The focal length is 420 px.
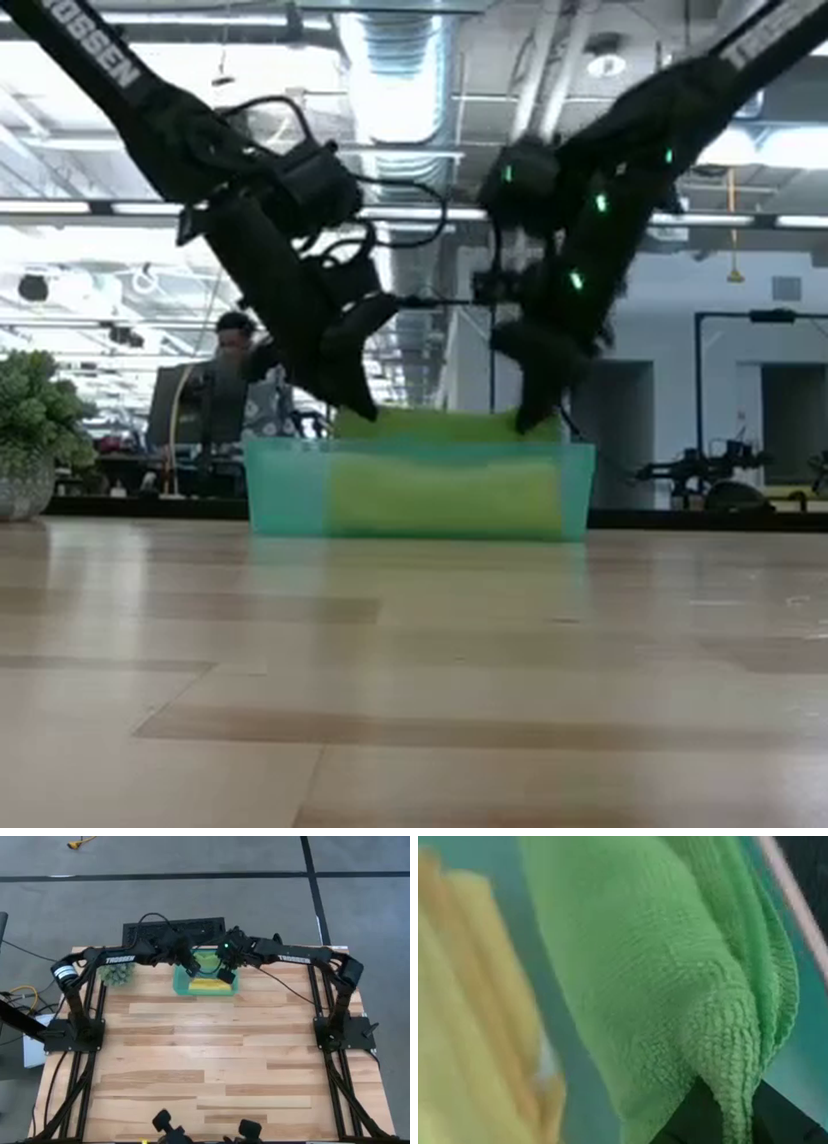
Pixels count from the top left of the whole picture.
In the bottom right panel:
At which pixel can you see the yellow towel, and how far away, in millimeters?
[422,1005], 191 millimeters

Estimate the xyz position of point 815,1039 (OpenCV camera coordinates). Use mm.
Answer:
(100, 25, 204)

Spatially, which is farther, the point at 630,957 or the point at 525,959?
the point at 525,959

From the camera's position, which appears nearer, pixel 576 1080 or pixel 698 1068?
pixel 698 1068

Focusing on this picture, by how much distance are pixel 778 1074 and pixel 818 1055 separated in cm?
2.4

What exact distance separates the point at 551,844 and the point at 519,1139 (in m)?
0.131

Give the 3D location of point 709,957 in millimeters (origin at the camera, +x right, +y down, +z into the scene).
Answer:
(22, -8, 104)

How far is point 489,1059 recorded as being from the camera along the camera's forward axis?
7.81 inches

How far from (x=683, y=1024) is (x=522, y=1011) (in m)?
0.127

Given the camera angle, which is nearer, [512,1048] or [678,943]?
[678,943]

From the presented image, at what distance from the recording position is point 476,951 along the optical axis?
0.700 feet

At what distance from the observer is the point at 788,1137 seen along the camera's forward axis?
66 millimetres

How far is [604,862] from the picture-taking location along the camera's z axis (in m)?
0.120

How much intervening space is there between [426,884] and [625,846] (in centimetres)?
12.8

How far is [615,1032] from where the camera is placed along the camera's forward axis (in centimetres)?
11.8

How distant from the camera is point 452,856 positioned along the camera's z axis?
0.243m

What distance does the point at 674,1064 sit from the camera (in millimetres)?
106

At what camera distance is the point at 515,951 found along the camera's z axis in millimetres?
232
